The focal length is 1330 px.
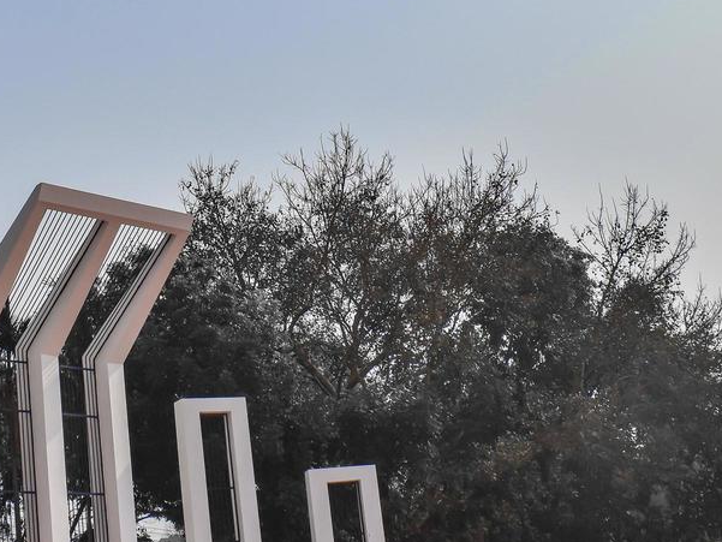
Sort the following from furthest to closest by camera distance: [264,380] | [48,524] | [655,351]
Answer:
[655,351], [264,380], [48,524]

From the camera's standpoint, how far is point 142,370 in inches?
1203

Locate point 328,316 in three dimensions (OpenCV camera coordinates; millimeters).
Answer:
(-834, 1132, 33455)

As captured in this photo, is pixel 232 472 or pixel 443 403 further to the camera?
pixel 443 403

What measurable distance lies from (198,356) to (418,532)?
662cm

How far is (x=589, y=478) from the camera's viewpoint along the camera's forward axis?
3407 cm

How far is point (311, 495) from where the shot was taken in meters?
21.5

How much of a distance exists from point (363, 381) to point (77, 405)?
48.4ft

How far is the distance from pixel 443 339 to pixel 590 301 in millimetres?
6093

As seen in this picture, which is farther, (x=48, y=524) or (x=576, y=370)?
(x=576, y=370)

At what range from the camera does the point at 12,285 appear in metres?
17.3

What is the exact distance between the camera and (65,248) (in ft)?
59.1

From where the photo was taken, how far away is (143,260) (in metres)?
29.4

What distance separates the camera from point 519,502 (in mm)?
32321

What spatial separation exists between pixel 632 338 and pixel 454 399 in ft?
19.3

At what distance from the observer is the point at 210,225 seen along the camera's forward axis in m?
33.8

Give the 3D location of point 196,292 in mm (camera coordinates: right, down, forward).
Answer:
(-3772, 505, 30393)

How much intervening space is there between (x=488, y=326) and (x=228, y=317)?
9149 millimetres

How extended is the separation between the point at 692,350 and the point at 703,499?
12.7ft

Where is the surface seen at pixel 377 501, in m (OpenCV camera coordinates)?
(0.24, 3.70, 21.92)

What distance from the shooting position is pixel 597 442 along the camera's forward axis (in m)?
33.5

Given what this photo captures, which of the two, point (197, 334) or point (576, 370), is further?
point (576, 370)

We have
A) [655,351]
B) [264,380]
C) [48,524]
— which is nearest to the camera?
[48,524]
